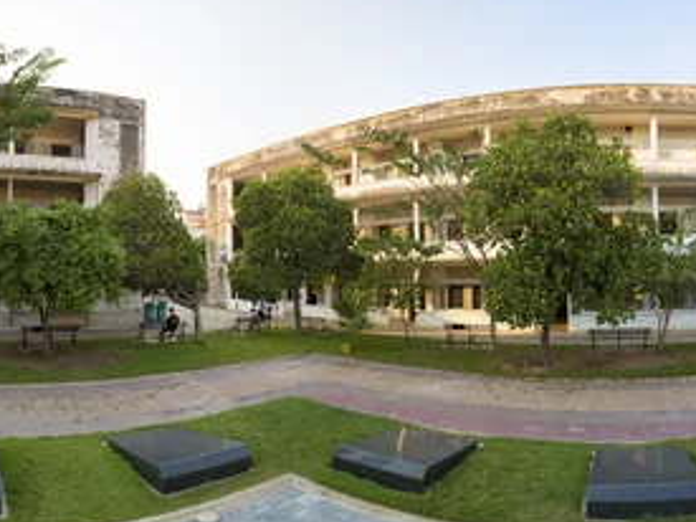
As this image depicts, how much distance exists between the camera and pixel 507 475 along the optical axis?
937 centimetres

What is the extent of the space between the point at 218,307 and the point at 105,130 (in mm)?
18279

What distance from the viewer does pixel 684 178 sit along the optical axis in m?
28.0

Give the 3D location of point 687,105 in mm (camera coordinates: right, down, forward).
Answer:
(12719, -5947, 28345)

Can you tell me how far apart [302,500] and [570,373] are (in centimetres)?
1063

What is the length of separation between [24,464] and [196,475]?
267cm

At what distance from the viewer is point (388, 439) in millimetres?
10071

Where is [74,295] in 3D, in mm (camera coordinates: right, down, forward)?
(-6696, 840, 16014)

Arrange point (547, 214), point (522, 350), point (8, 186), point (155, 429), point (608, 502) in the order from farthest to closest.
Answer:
1. point (8, 186)
2. point (522, 350)
3. point (547, 214)
4. point (155, 429)
5. point (608, 502)

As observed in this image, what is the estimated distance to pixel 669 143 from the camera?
98.1ft

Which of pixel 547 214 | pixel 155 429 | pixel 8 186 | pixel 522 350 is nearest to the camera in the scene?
pixel 155 429

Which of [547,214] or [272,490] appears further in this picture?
[547,214]

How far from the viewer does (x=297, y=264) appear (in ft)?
79.3

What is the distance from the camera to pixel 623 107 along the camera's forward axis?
27.8 metres

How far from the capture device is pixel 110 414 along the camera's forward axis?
1275 centimetres

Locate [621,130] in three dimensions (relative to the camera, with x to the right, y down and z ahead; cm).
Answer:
(1085, -528, 2968)

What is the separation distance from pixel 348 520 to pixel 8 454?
5147mm

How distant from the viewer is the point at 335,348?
70.0 ft

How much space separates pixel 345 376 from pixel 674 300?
10.6 m

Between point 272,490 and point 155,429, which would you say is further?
point 155,429

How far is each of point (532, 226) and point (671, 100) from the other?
591 inches

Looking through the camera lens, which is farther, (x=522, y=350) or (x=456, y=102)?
(x=456, y=102)

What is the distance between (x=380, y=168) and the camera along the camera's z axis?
3174 cm
